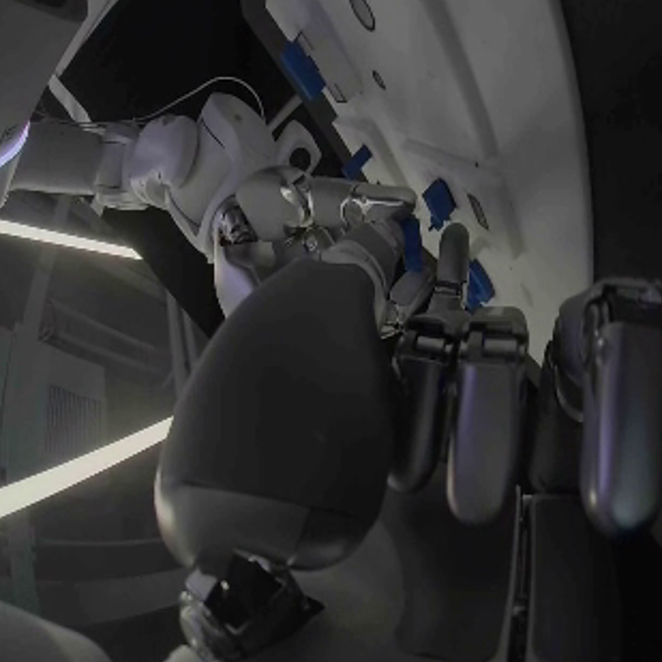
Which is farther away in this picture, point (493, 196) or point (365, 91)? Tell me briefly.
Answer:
Point (365, 91) is deeper.
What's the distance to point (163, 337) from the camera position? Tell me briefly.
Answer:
It's 231.1 centimetres away.
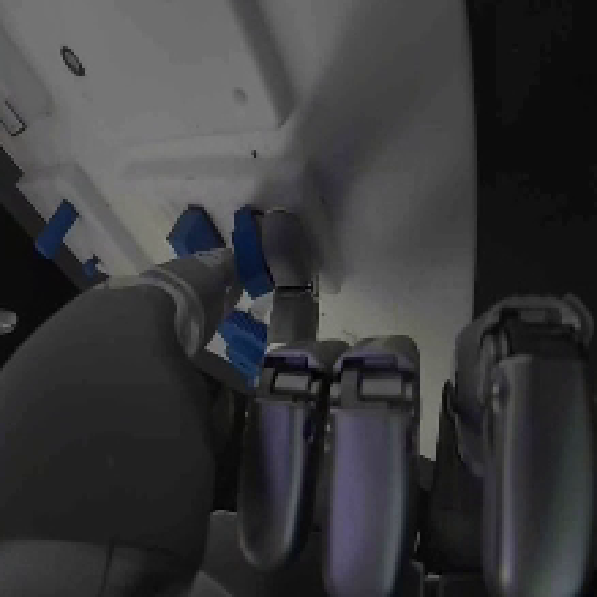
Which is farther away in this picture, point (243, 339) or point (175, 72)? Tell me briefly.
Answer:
Point (243, 339) is deeper.
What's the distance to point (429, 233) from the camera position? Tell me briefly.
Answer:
It's 11.6 centimetres away.
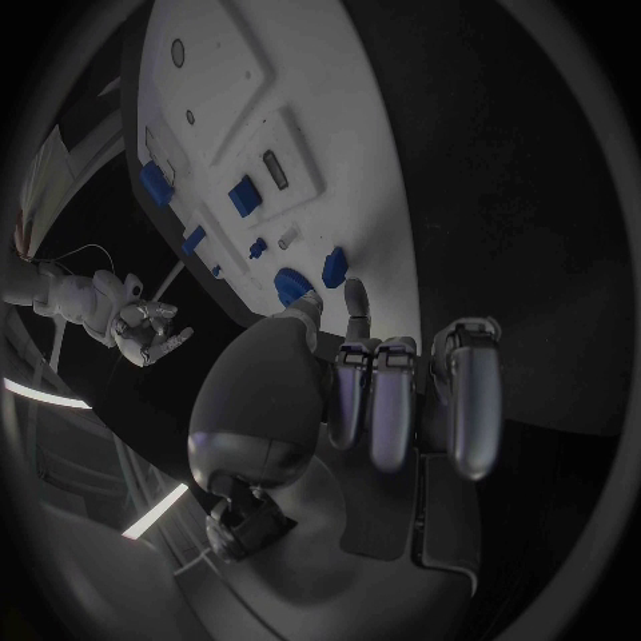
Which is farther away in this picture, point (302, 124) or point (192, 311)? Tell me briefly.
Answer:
Point (192, 311) is deeper.
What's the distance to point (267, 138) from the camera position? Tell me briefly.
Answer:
It's 9.1 centimetres away.
